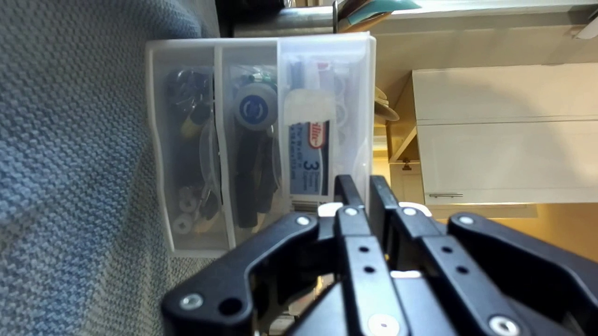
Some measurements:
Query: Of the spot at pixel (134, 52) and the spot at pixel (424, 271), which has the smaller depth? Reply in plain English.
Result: Should be the spot at pixel (424, 271).
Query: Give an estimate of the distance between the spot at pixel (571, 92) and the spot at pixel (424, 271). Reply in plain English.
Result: Looks like 204 cm.
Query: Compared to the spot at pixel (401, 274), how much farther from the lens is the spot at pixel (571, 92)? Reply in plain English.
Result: Close to 155 cm.
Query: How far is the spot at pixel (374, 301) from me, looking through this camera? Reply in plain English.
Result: The spot at pixel (374, 301) sits about 8 cm away.
